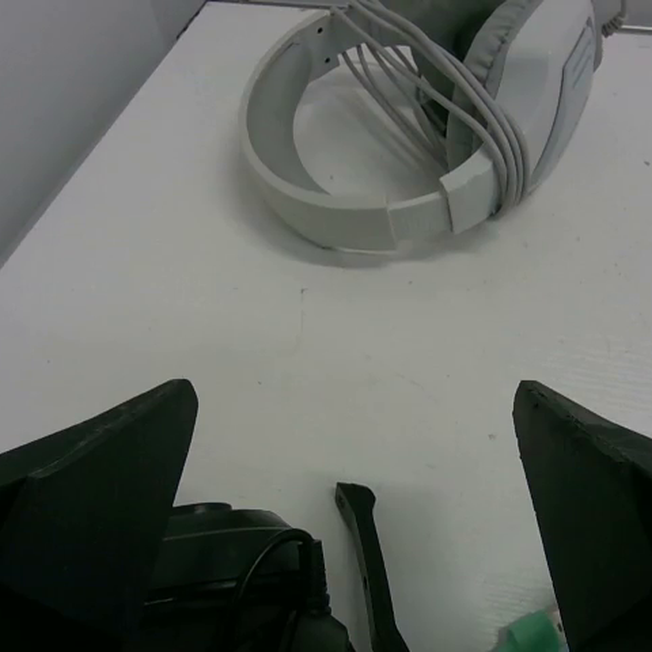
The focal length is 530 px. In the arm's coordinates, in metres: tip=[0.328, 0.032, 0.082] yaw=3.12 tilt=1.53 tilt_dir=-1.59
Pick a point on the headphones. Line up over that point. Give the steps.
Headphones: pixel (493, 82)
Where the gripper would land: (362, 491)
Gap right in the picture ≈ 0.063 m
Gap up in the picture ≈ 0.171 m
Picture right, in the arm's axes = (cos(yaw), sin(yaw)) = (cos(3.12), sin(3.12)) = (-1.000, 0.022)
Picture up, in the arm's axes = (-sin(yaw), cos(yaw)) = (-0.022, -1.000)
Move = gap right × picture right + gap up × picture up = 0.063 × (-1.000, 0.022) + 0.171 × (-0.022, -1.000) = (-0.067, -0.170) m
New position = tip + move = (0.328, 0.032) + (-0.067, -0.170) = (0.261, -0.138) m
Length of the move = √((-0.067)² + (-0.170)²) = 0.183 m
Lined up before the move (within 0.02 m)? 0.183 ≥ 0.02, so no
